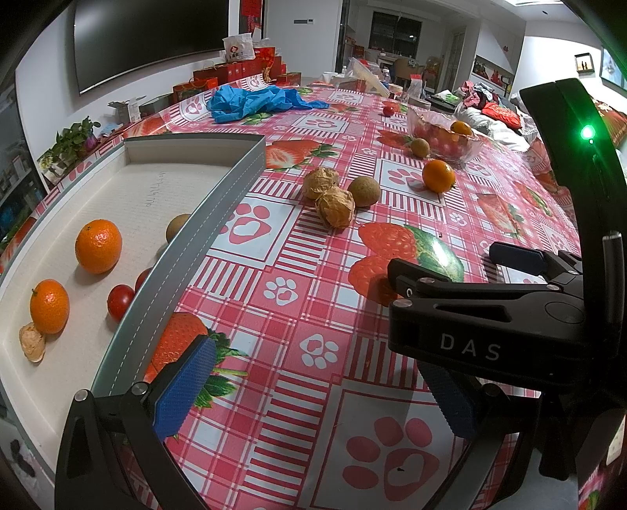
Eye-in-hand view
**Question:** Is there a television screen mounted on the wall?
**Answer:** Yes, a large dark screen is on the wall.

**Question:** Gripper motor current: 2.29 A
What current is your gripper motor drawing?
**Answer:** 2.29 A

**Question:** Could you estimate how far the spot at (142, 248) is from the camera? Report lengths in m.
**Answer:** Looks like 0.142 meters.

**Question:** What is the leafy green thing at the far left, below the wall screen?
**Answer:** A plant.

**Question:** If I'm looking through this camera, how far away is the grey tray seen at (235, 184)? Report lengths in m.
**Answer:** I'd say 0.163 meters.

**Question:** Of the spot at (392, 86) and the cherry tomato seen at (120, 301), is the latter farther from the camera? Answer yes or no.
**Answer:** no

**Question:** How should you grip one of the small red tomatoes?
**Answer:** Gently, so it doesn't get squashed.

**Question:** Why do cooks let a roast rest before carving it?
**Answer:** So it keeps more of its juices.

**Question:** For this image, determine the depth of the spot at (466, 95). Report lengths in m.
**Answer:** Roughly 1.637 meters.

